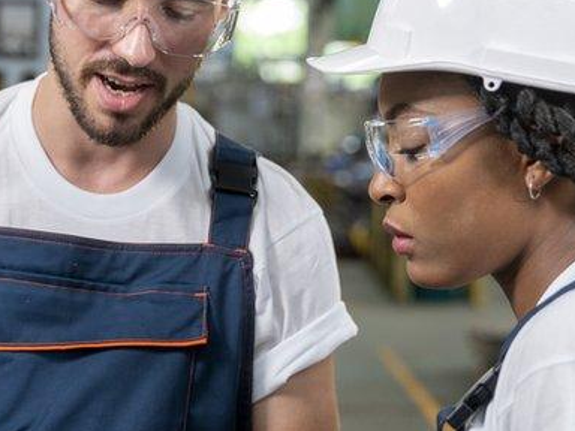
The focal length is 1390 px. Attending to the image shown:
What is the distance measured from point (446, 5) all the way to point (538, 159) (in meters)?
0.18

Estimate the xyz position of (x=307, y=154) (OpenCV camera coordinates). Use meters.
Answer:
(0.22, -0.68, 15.53)

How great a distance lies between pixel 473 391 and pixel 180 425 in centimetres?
54

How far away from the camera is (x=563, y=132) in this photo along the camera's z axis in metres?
1.27

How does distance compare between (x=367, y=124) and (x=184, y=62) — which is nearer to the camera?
(x=367, y=124)

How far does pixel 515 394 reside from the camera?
114cm

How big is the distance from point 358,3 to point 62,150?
1062 centimetres

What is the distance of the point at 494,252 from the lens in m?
1.34

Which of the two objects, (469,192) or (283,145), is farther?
(283,145)

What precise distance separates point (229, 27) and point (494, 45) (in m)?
0.65

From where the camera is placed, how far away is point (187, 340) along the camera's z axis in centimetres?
172

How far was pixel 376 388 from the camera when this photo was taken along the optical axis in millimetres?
7509

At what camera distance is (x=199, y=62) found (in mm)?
1831

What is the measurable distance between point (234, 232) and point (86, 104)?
25 cm

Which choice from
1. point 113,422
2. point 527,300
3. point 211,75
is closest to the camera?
point 527,300

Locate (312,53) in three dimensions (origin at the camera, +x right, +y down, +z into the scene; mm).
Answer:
(296, -1958, 16757)

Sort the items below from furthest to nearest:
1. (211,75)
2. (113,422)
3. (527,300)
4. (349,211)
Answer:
(211,75)
(349,211)
(113,422)
(527,300)

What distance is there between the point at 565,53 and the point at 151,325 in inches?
26.3

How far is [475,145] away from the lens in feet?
4.33

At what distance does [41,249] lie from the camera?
172cm

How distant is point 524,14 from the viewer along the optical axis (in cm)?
129

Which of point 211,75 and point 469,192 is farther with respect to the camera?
point 211,75

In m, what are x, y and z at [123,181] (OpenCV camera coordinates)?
(-0.22, -0.04, 1.83)
